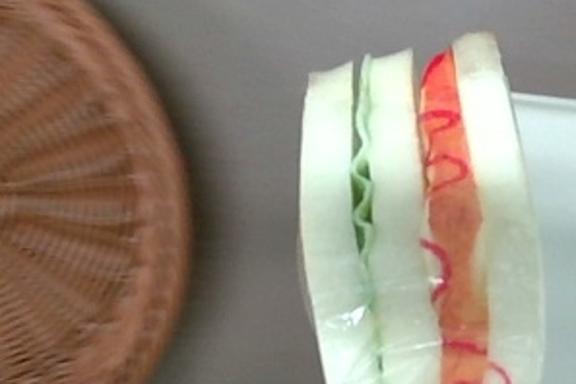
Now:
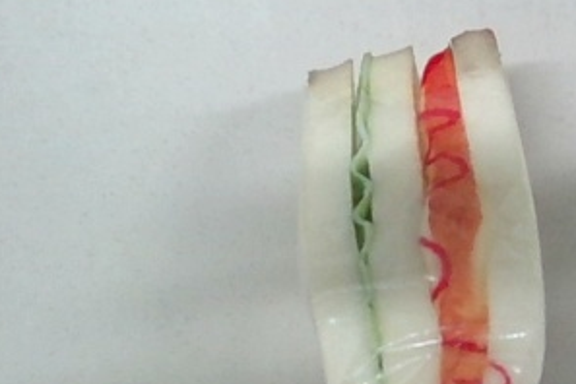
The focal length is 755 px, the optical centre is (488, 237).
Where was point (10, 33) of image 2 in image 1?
[555, 140]
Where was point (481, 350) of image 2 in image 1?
moved
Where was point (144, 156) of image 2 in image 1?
out of view
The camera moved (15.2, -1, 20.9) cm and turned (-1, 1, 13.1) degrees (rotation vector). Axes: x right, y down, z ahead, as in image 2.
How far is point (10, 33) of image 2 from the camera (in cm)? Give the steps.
Same point in image 1: (555, 140)
Lens distortion: small
Corrected for the turn = (555, 140) rotated by (1, -1, -13.1) degrees = (517, 116)
Shift in x = 517 − 10 = 507 px
Pixels from centre = 517 − 488 = 29 px
Depth = (focal length × move right − pixels from centre × move ahead) ÷ shift = (755 × 15.2 − 29 × 20.9) ÷ 507 = (11476 − 606.1) ÷ 507 = 10869.9 ÷ 507 = 21.4 cm
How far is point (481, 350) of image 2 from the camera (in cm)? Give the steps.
Same point in image 1: it moved, so can't triangulate
Estimated depth ≈ 13.5 cm
